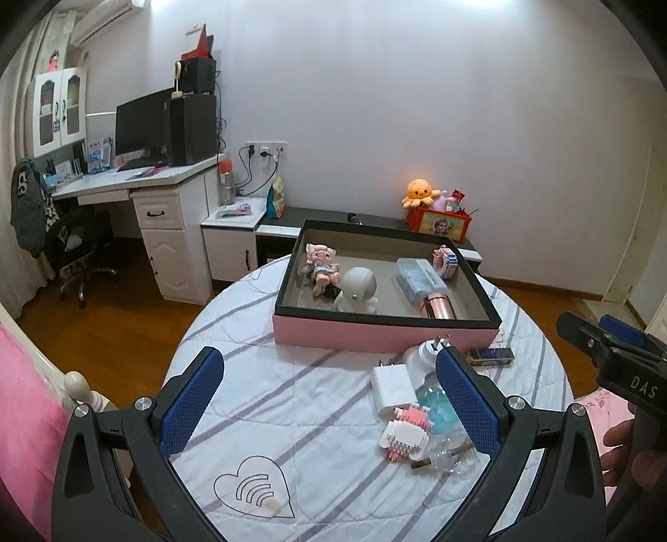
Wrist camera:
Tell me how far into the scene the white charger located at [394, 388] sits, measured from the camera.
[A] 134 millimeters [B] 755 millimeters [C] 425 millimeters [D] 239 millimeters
[D] 239 millimeters
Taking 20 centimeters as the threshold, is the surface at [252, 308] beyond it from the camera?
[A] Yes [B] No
[A] Yes
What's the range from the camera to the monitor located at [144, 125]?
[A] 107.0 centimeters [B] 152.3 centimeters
[A] 107.0 centimeters
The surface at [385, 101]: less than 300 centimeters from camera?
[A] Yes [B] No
[A] Yes
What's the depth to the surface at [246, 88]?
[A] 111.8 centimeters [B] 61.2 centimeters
[A] 111.8 centimeters
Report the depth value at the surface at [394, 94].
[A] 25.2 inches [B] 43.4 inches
[B] 43.4 inches
